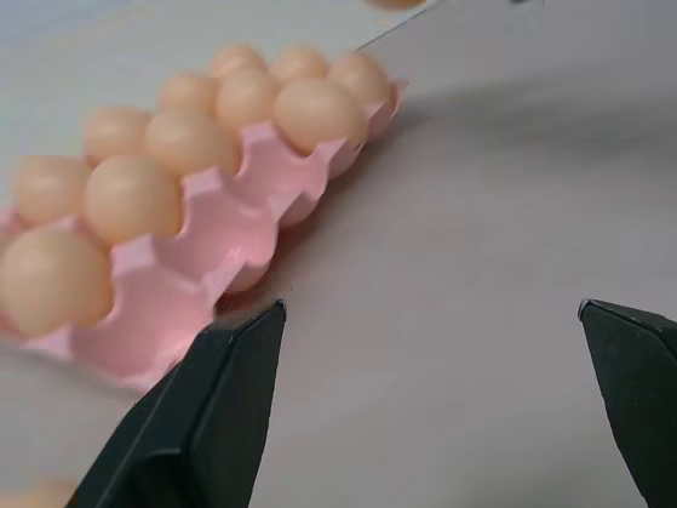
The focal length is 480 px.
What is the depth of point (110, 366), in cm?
17.2
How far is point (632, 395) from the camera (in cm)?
8.4
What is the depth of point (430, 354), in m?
0.183
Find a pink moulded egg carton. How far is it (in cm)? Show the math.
Pixel: (171, 279)
Edges: (67, 360), (344, 142)
Size in the image = sqrt((344 - 67)^2 + (360 - 142)^2) = 352 px
Actual size: about 15.0 cm
Distance = focal length * actual size / size in the image = 480 * 15.0 / 352 = 20.5 cm
